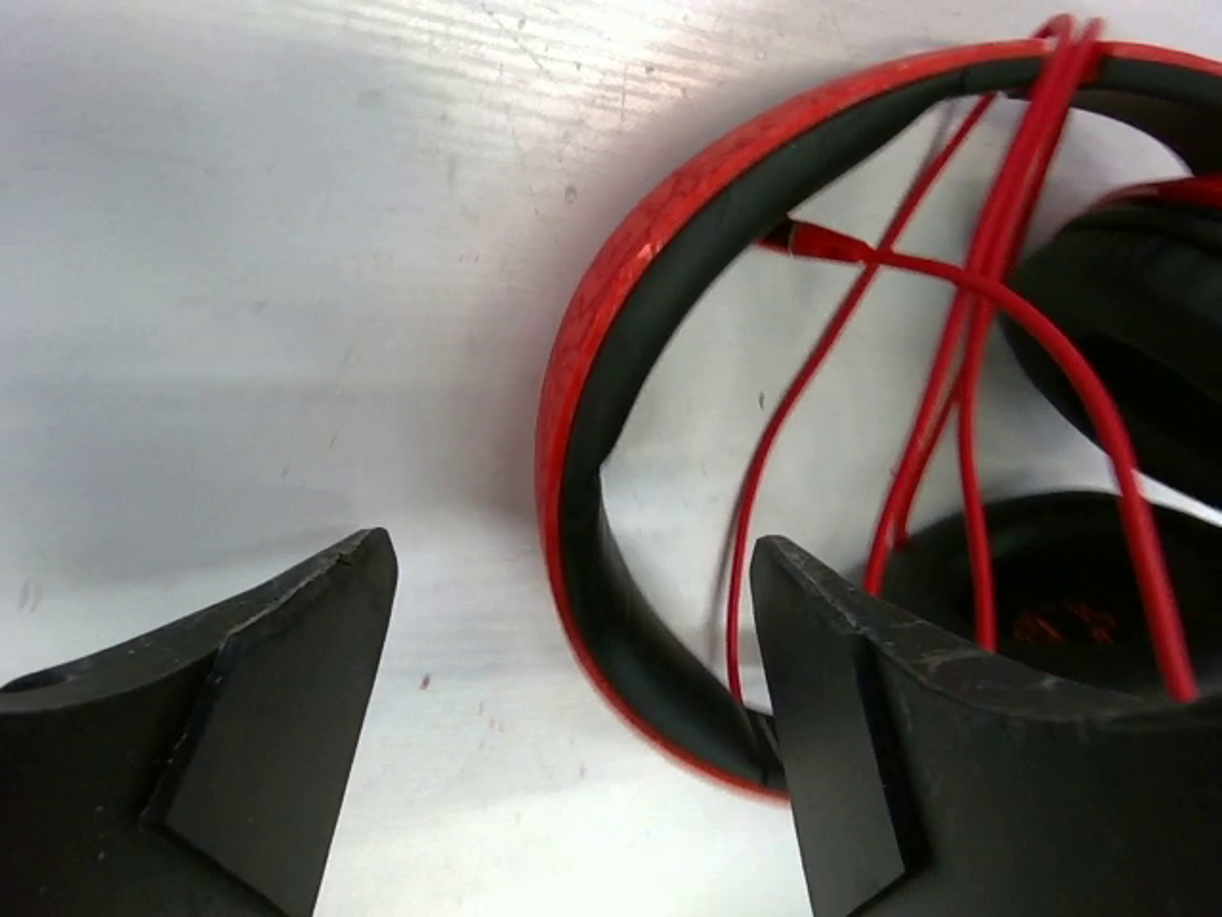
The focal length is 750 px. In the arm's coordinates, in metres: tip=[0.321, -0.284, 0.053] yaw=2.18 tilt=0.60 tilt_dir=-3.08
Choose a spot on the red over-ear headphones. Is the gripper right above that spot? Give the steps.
Red over-ear headphones: pixel (573, 404)
Spot straight below the gripper: (569, 549)
Gap right in the image ~ -0.001 m
Gap up in the image ~ 0.034 m
Image right, in the arm's axes = (cos(yaw), sin(yaw)) = (cos(2.18), sin(2.18)) = (-0.572, 0.820)
Image up, in the arm's axes = (-sin(yaw), cos(yaw)) = (-0.820, -0.572)
Move = gap right * image right + gap up * image up = -0.001 * (-0.572, 0.820) + 0.034 * (-0.820, -0.572) = (-0.027, -0.020) m
Target = tip + move = (0.321, -0.284) + (-0.027, -0.020) = (0.294, -0.304) m
Distance to move = sqrt((-0.027)**2 + (-0.020)**2) = 0.034 m
Lined up (within 0.02 m)? 0.034 >= 0.02, so no
